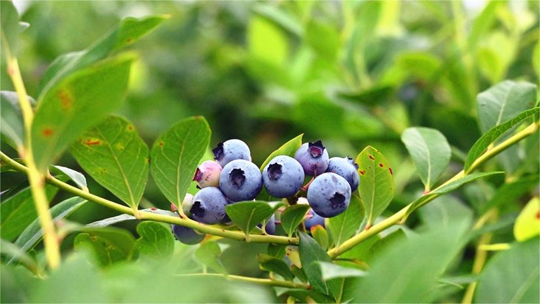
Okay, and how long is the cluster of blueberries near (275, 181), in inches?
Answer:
2.3 in
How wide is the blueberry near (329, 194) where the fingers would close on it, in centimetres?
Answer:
1.4 cm
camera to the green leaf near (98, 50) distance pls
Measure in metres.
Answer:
0.301 m
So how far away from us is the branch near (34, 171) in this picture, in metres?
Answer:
0.274 m
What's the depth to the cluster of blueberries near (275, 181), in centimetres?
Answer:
30.9 cm
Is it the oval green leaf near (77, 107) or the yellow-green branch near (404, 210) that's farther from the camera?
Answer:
the yellow-green branch
